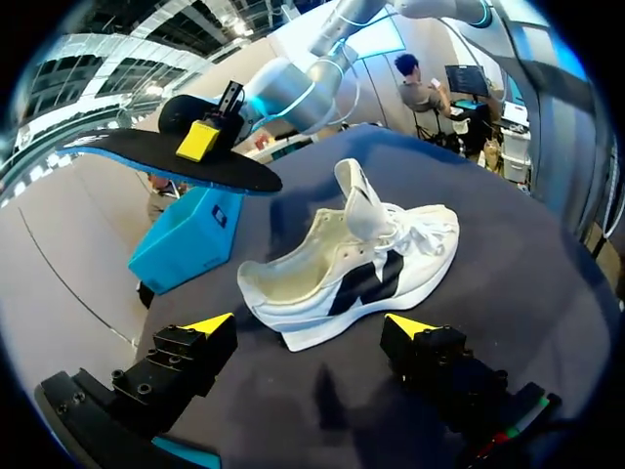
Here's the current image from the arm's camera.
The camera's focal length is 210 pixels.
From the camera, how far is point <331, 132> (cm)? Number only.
205.7
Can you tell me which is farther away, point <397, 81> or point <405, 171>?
point <397, 81>
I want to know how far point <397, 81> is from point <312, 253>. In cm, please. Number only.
219.6
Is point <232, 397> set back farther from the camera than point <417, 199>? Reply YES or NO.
NO
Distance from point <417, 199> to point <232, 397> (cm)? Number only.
45.2
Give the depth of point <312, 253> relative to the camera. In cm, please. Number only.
24.8
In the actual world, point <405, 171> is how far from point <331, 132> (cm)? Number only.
190.9
